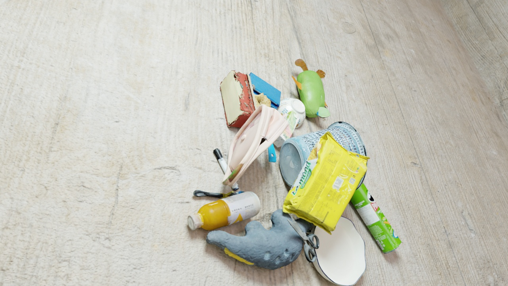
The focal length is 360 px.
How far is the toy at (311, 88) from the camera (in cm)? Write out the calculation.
Opposite edges: (302, 59), (309, 117)
Actual span across the view ≈ 21.8 cm
Span in pixels = √((309 − 302)² + (117 − 59)²) = 58 px
Depth = focal length × actual span ÷ span in pixels = 360 × 21.8 ÷ 58 = 135.3 cm
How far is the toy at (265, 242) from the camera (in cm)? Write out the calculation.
Opposite edges: (225, 253), (312, 224)
Actual span across the view ≈ 23.4 cm
Span in pixels = √((312 − 225)² + (253 − 224)²) = 92 px
Depth = focal length × actual span ÷ span in pixels = 360 × 23.4 ÷ 92 = 91.6 cm
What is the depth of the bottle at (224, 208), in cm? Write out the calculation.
Opposite edges: (188, 224), (259, 200)
Actual span across the view ≈ 18.8 cm
Span in pixels = √((259 − 188)² + (224 − 200)²) = 75 px
Depth = focal length × actual span ÷ span in pixels = 360 × 18.8 ÷ 75 = 90.2 cm
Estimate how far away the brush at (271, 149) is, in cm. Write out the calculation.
Opposite edges: (260, 93), (275, 161)
Actual span across the view ≈ 21.8 cm
Span in pixels = √((275 − 260)² + (161 − 93)²) = 70 px
Depth = focal length × actual span ÷ span in pixels = 360 × 21.8 ÷ 70 = 112.1 cm
